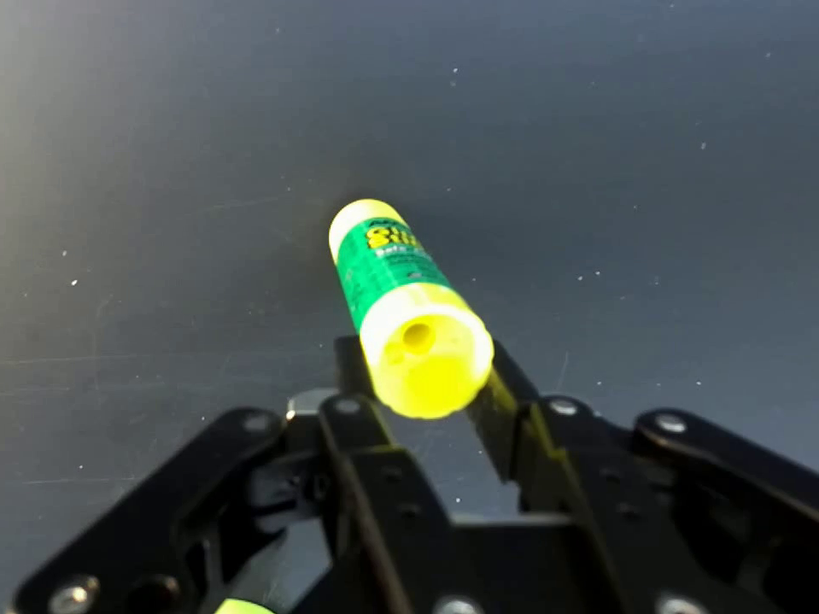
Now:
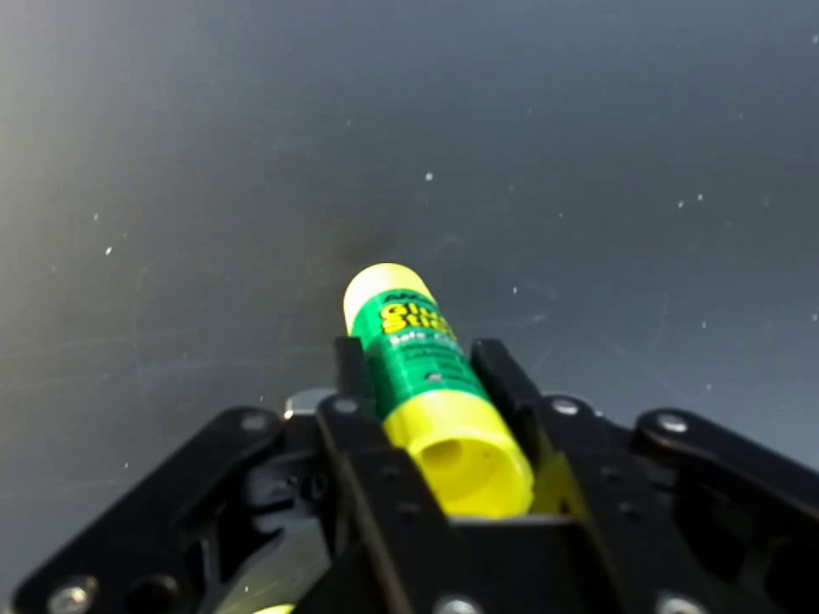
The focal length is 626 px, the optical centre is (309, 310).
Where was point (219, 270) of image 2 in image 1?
[171, 305]
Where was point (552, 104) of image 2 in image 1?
[471, 183]
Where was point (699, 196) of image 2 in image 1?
[602, 270]
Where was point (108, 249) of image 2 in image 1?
[73, 281]
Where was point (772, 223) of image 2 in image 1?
[668, 297]
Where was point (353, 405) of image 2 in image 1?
on the gripper
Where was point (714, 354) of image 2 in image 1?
[613, 407]
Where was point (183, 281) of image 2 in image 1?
[139, 312]
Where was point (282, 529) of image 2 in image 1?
on the gripper
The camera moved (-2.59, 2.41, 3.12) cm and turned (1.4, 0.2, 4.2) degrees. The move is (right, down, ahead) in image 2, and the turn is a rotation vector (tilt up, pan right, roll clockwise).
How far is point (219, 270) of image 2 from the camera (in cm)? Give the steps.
Same point in image 1: (171, 305)
Lens distortion: small
With the camera's turn undone = (171, 305) rotated by (-1.4, -0.2, -4.2) degrees = (169, 330)
Shift in y = 330 - 270 = 60 px
Pixels from centre = 330 - 310 = 20 px
Depth = (focal length · move down - pixels from centre · move ahead) / shift = (626 · 2.41 - 20 · 3.12) / 60 = (1508.66 - 62.4) / 60 = 1446.26 / 60 = 24.1 cm
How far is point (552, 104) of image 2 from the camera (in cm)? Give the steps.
Same point in image 1: (471, 183)
Lens distortion: small
With the camera's turn undone = (471, 183) rotated by (-1.4, -0.2, -4.2) degrees = (459, 188)
Shift in x = 459 - 552 = -93 px
Pixels from centre = 459 - 309 = 150 px
Depth = (focal length · move right - pixels from centre · move ahead) / shift = (626 · (-2.59) - 150 · 3.12) / (-93) = (-1621.34 - 468) / (-93) = -2089.34 / (-93) = 22.5 cm
